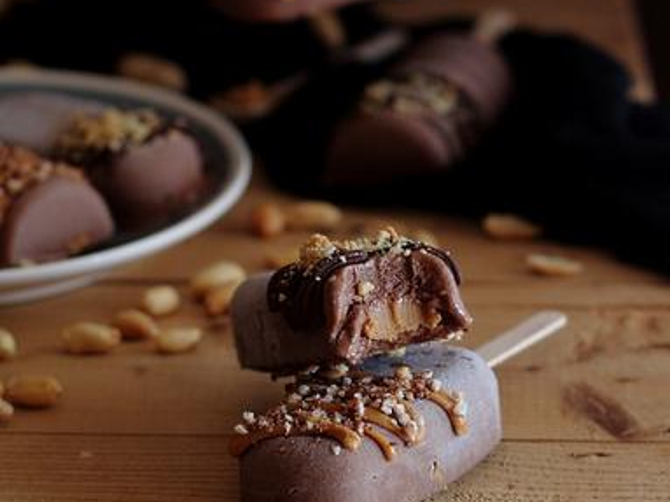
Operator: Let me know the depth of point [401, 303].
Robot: 30.5 inches
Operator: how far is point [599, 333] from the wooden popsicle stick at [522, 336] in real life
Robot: 1.4 inches
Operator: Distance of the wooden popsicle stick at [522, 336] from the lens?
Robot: 34.3 inches
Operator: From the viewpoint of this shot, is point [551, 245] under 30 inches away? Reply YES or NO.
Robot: NO
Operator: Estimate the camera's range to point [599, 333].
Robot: 35.1 inches
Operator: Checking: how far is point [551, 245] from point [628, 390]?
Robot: 5.3 inches
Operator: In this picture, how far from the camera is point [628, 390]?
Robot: 33.4 inches
